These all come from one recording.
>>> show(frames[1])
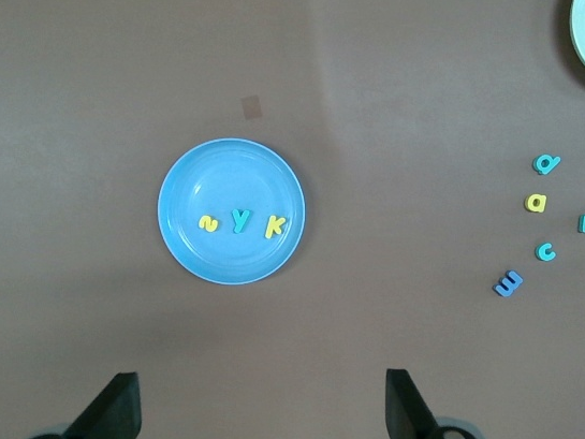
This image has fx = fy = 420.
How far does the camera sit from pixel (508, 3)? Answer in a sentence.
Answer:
The depth of pixel (508, 3) is 0.559m.
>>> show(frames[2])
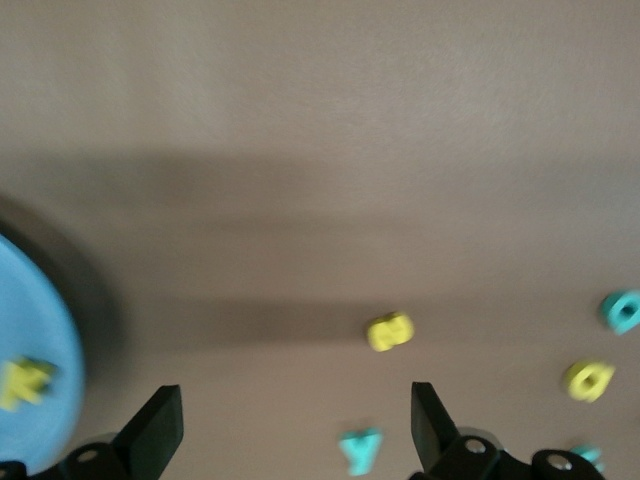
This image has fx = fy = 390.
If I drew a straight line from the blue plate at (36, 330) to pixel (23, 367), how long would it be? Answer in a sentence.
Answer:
A string stretched from the blue plate at (36, 330) to pixel (23, 367) would measure 0.024m.
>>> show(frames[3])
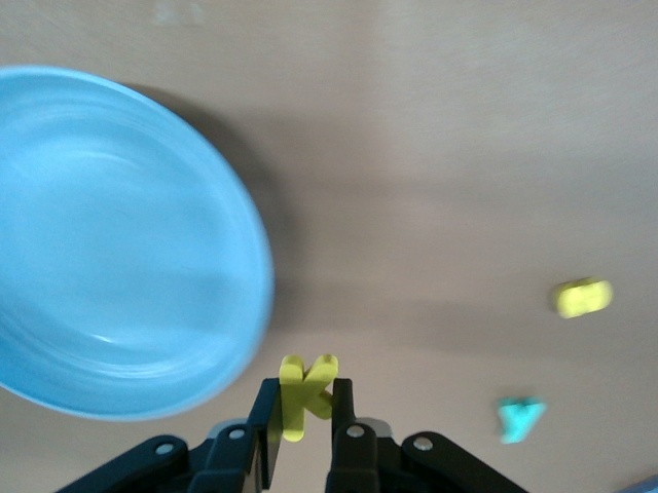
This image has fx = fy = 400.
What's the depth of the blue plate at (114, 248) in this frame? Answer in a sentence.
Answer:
Looking through the camera, the blue plate at (114, 248) is about 0.228m away.
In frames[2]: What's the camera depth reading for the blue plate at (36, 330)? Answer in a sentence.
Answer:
The blue plate at (36, 330) sits 0.229m from the camera.
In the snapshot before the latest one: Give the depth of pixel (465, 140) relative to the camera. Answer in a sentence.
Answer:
The depth at pixel (465, 140) is 0.223m.
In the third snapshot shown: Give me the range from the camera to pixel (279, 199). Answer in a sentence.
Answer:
The camera sees pixel (279, 199) at a depth of 0.221m.
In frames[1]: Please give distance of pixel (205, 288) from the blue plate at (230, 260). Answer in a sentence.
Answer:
The 3D distance between pixel (205, 288) and the blue plate at (230, 260) comes to 0.056m.
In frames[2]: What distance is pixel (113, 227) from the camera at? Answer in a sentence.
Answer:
The photo places pixel (113, 227) at a depth of 0.222m.
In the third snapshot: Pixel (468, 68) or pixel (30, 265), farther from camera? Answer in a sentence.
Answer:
Between pixel (468, 68) and pixel (30, 265), the object deeper in the scene is pixel (30, 265).
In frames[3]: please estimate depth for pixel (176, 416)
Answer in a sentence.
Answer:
Seen from the camera, pixel (176, 416) lies at a depth of 0.275m.
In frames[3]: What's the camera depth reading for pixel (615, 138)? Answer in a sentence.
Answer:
Seen from the camera, pixel (615, 138) lies at a depth of 0.205m.
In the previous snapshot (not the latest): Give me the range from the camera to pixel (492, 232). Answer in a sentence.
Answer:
Judging by eye, pixel (492, 232) is 0.238m from the camera.
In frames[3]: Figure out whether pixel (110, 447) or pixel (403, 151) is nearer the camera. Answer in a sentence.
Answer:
Measured from the camera, the closer of pixel (403, 151) and pixel (110, 447) is pixel (403, 151).
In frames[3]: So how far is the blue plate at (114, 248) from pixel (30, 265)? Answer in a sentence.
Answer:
Measured in 3D, the distance from the blue plate at (114, 248) to pixel (30, 265) is 0.053m.
